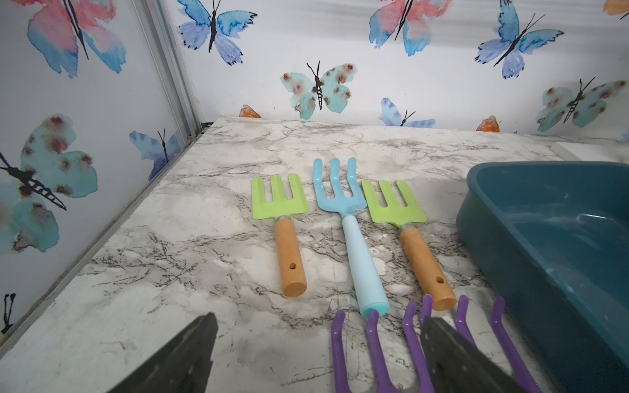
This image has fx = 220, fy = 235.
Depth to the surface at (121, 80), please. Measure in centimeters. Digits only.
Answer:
33.1
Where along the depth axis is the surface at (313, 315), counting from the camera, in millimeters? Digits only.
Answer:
191
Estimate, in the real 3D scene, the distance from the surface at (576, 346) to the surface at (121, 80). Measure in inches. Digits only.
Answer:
22.2
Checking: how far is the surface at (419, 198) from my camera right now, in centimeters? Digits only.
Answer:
30.8
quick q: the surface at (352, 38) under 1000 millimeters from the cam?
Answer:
yes
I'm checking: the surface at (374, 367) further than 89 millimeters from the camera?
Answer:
yes
